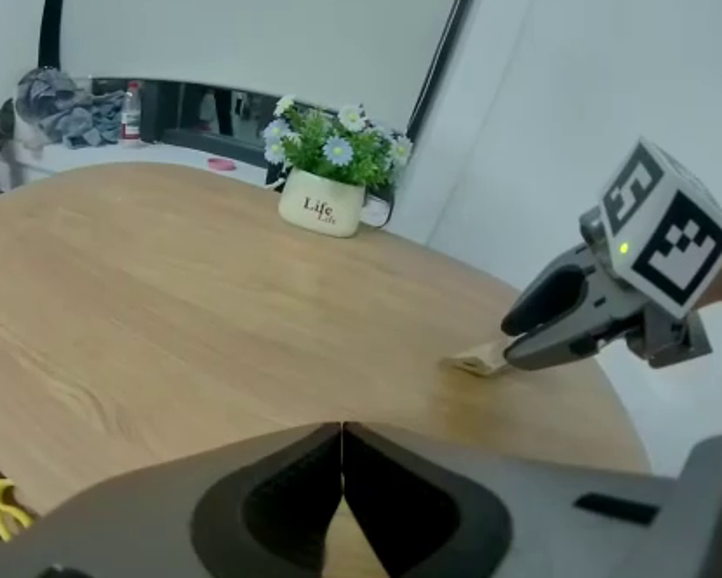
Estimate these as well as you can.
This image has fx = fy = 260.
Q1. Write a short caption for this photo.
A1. Grippers at a wooden table with potted flowers

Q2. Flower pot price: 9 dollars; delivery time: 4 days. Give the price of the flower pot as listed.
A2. 9 dollars

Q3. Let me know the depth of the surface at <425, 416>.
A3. 7.0 inches

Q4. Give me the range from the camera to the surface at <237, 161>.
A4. 31.8 inches

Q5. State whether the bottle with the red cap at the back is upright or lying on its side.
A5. Upright

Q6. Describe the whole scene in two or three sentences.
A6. A light wooden table with a curved edge fills much of the view, with a cream pot of blue and white flowers near its far edge. On the right, a grey gripper carrying a cube with black and white markers holds a small pale object near the tabletop, while another gripper's dark jaws are in the foreground. Behind the table are a white surface with a bottle and some bunched grey-blue cloth, and a pale wall.

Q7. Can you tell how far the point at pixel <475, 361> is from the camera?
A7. 8.8 inches

